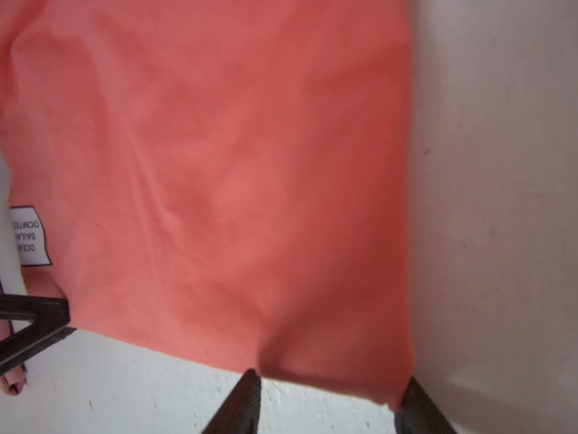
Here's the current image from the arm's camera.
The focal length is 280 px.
Work out whether, in its camera frame, the gripper shifts up or down to point straight at the coral cloth near <194, 115>.
A. down B. up
Answer:
B
Work out how far left or right the white label is from the claw.
A. left by 16.4 cm B. right by 16.4 cm
Answer:
A
To get my fingers lined up with the coral cloth near <194, 115>, which way and how far do I move sideways?
A. left by 4.2 cm B. right by 4.2 cm
Answer:
A
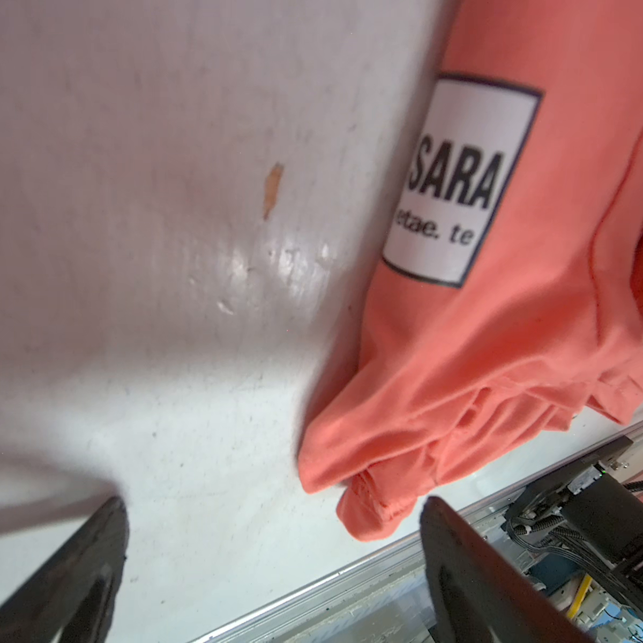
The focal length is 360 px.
Work out whether, in its camera frame, the gripper shifts up or down to point straight at the white label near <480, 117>.
A. down B. up
Answer:
B
Work out how far left or right the white label is from the claw.
A. left by 3.8 cm B. right by 3.8 cm
Answer:
B
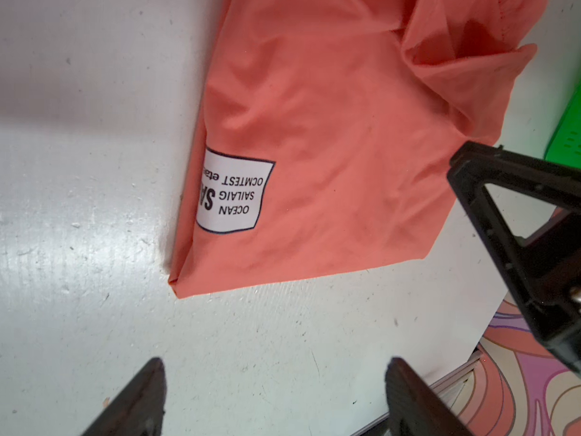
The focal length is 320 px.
Work out whether, in its camera frame, the gripper shifts up or down to point straight at the coral cloth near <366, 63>.
A. up B. down
Answer:
A
Work out how far left or right the coral cloth is from the claw.
A. right by 5.0 cm B. left by 5.0 cm
Answer:
A
